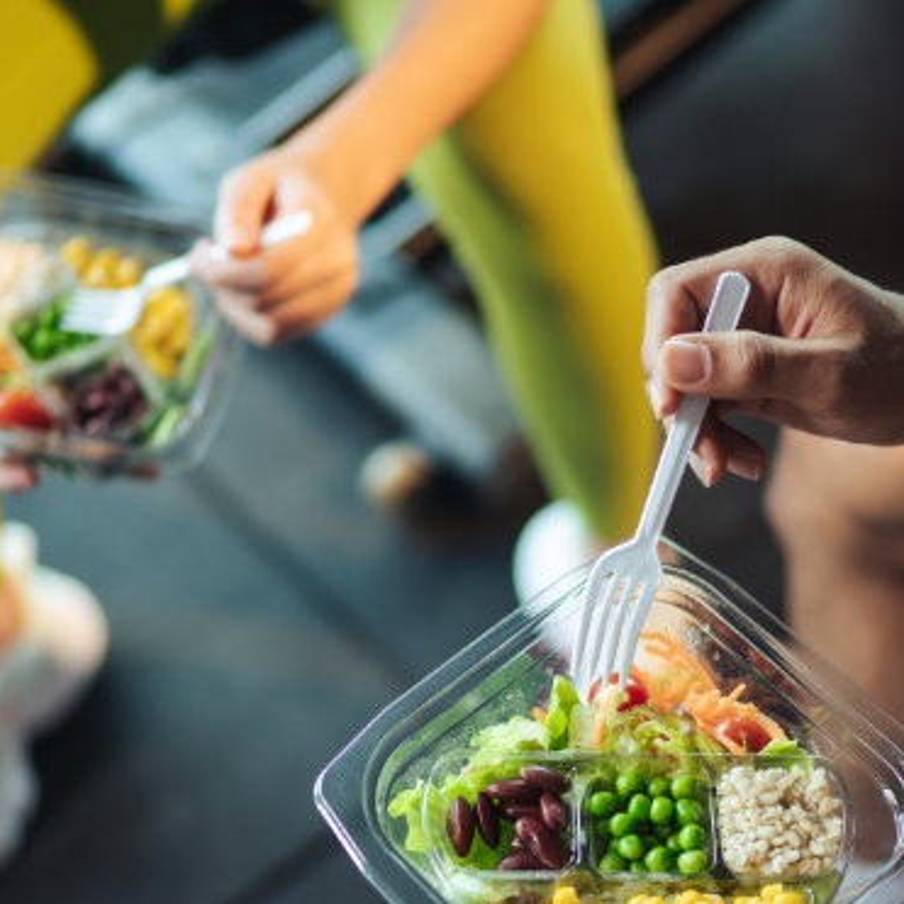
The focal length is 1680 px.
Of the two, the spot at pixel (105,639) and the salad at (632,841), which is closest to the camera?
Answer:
the salad at (632,841)
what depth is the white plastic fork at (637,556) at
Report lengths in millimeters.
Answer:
572 mm
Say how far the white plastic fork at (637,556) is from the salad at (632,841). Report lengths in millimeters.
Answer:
97 mm
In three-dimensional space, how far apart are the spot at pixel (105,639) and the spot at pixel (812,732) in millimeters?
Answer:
630 mm
